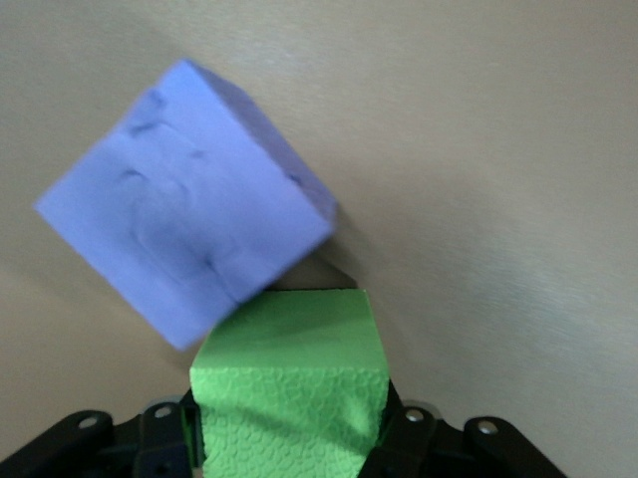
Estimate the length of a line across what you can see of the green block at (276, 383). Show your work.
Real size ≈ 5.9 cm
Edge pixels: (191, 383), (387, 383)
Size in the image = 387 - 191 = 196 px
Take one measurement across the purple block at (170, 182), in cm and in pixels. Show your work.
Real size ≈ 6.0 cm
Edge pixels: (115, 127), (271, 282)
Size in the image = √((271 - 115)² + (282 - 127)²) = 220 px
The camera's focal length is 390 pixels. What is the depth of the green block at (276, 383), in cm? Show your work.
Distance from the camera = focal length × real size / size in the image = 390 × 5.9 / 196 = 11.7 cm
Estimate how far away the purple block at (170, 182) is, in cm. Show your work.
Distance from the camera = focal length × real size / size in the image = 390 × 6.0 / 220 = 10.6 cm
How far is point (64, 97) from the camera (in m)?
0.16
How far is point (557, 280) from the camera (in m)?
0.17
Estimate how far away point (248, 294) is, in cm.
11.3
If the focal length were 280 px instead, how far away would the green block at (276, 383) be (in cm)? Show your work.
Distance from the camera = focal length × real size / size in the image = 280 × 5.9 / 196 = 8.4 cm
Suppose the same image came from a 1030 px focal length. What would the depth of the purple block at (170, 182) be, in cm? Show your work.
Distance from the camera = focal length × real size / size in the image = 1030 × 6.0 / 220 = 28.1 cm
